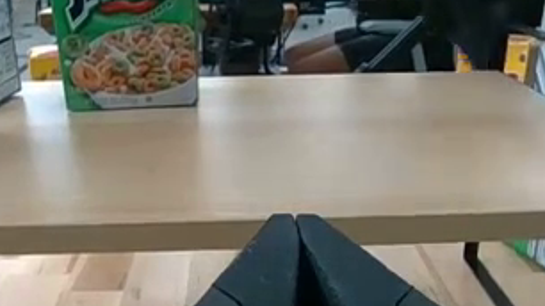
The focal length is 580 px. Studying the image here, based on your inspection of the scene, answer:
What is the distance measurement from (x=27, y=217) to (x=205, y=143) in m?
0.09

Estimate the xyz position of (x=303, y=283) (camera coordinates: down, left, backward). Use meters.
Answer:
(0.019, -0.004, -0.086)

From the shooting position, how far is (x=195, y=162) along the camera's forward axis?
239mm

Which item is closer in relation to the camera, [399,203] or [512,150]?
[399,203]

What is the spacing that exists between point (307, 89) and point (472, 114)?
0.307 ft

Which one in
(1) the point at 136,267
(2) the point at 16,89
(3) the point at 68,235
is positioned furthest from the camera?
(1) the point at 136,267

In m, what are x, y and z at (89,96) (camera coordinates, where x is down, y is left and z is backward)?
(-0.030, 0.098, -0.304)

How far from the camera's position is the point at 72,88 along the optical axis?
30.1 centimetres

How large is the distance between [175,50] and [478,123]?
0.515 ft

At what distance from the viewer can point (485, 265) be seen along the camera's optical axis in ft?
1.37

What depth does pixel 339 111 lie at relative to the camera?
30.1cm

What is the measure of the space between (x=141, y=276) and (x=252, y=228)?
24.2 cm

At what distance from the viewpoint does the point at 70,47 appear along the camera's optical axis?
29.1 centimetres

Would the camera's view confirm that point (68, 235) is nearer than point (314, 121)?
Yes

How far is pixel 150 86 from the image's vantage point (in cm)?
30.6

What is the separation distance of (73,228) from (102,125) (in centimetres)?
10.2

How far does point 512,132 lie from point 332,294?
0.736ft

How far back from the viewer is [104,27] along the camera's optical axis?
11.39 inches

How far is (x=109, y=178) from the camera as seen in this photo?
0.23m

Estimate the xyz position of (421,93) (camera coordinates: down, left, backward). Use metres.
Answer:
(-0.035, -0.086, -0.338)

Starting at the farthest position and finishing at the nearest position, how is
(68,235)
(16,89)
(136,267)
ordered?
(136,267)
(16,89)
(68,235)

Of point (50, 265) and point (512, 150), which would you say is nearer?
point (512, 150)

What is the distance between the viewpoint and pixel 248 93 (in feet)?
1.11
